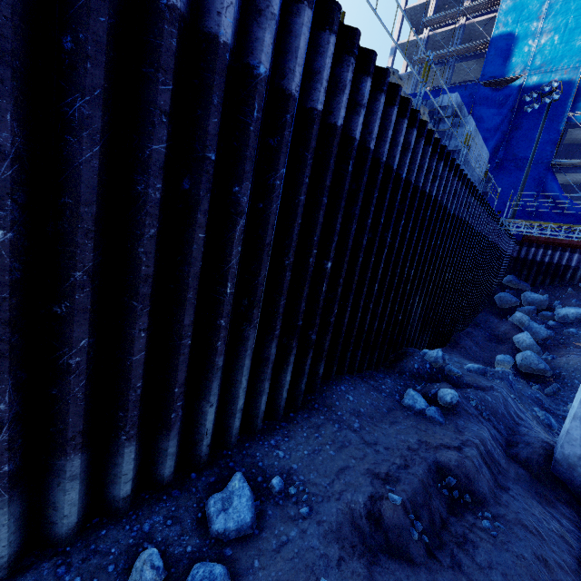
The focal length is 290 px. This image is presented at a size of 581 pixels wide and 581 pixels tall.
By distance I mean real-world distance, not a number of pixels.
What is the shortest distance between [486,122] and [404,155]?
3274 cm

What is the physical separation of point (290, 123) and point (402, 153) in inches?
135

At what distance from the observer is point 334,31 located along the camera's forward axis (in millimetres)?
3662

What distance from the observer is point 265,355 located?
175 inches

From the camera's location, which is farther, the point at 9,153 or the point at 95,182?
the point at 95,182

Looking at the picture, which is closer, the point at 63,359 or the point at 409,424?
the point at 63,359

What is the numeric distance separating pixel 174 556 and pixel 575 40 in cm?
4230

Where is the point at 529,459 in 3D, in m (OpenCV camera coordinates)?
(5.11, 3.62, 6.20)

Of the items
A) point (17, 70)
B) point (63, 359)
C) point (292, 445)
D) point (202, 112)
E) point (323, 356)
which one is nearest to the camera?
point (17, 70)

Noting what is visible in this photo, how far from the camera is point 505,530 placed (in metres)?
4.44

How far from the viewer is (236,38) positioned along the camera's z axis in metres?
2.94

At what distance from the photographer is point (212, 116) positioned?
2832mm

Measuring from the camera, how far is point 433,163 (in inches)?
277

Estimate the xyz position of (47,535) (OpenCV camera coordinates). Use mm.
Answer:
(-2379, 2397, 2846)

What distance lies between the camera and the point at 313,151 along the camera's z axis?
3957 millimetres

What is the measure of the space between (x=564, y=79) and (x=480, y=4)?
42.1 feet

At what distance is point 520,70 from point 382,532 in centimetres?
4015

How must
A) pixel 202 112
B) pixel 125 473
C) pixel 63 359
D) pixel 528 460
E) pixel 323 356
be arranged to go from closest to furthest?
1. pixel 63 359
2. pixel 202 112
3. pixel 125 473
4. pixel 323 356
5. pixel 528 460

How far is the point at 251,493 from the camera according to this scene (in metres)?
3.68

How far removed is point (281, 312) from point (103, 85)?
10.3 feet

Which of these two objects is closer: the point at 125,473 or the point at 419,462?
the point at 125,473

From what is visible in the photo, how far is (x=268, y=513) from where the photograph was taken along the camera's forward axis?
11.9 ft

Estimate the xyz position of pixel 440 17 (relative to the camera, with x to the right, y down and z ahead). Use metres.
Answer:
(17.10, -31.05, 33.06)
